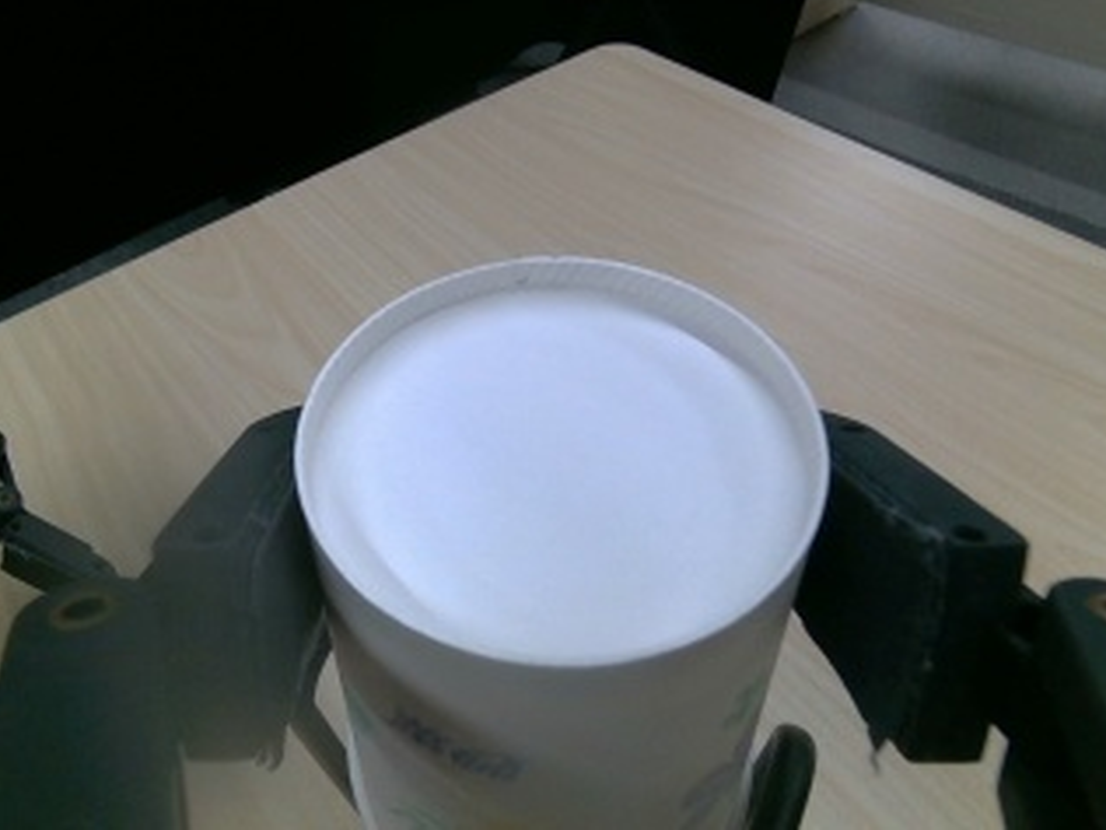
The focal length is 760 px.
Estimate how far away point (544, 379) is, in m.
0.087
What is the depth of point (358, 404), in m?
0.086
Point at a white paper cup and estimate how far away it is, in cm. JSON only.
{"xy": [561, 443], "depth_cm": 8.2}
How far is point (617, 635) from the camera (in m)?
0.068
